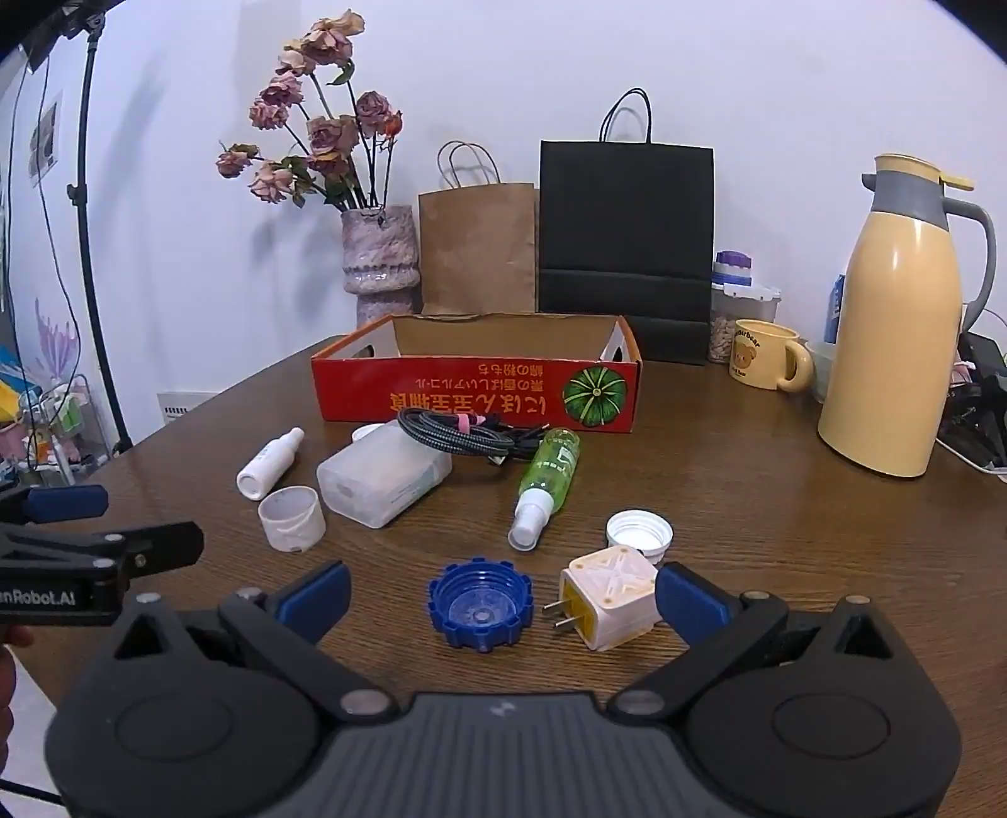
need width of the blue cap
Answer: about 5.3 centimetres
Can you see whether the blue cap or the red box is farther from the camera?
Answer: the red box
